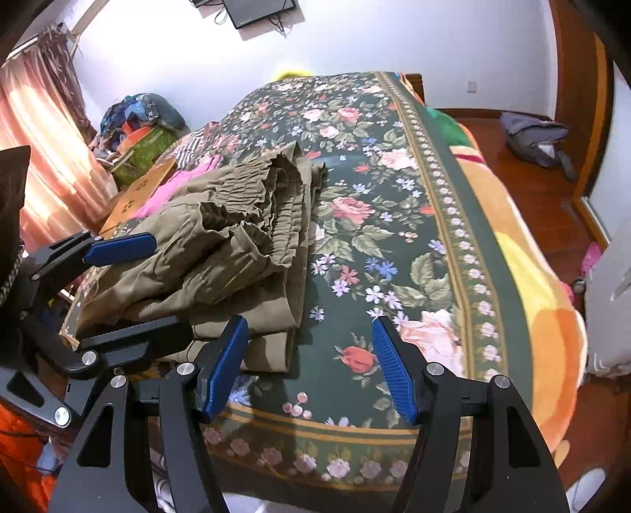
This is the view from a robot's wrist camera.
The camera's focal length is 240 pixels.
Q1. The spot at <238, 332> is how far from the camera (cm)? No need to be exact.
A1. 10 centimeters

Q2. what is distance of the spot at <332, 271> to the camera
(Unit: cm) No need to be exact.
A2. 18 centimeters

Q3. For this photo, is the spot at <344, 135> or the spot at <377, 179> closer to the camera?
A3. the spot at <377, 179>

Q4. Estimate the camera's range to the spot at <495, 349>. (Unit: cm) No need to be exact.
A4. 13 centimeters

Q5. dist the spot at <344, 135> to the spot at <238, 332> (cm)? No need to be exact.
A5. 38 centimeters

Q6. Check whether the spot at <178, 259> lies at a greater depth than the spot at <312, 203>.
A6. no

Q7. Estimate how far the spot at <332, 271> lies from the spot at <495, 349> in the physical scene. (Unit: cm) No need to be exact.
A7. 14 centimeters

